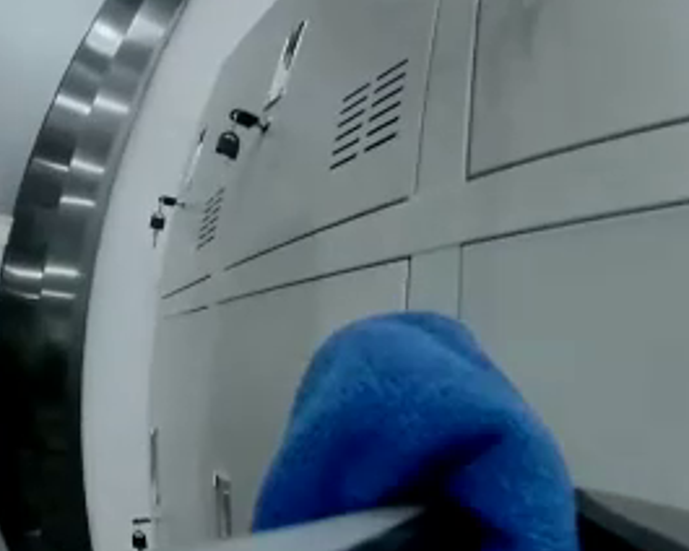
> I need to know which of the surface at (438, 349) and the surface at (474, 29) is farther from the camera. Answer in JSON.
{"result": "surface at (474, 29)"}
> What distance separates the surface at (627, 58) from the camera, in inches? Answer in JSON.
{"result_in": 4}
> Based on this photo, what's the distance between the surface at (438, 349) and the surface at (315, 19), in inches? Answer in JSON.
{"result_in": 17}
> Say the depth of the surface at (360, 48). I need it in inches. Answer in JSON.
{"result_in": 12}
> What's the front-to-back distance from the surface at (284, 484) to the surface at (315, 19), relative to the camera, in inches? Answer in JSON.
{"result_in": 12}
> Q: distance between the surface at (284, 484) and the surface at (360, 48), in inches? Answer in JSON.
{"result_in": 12}
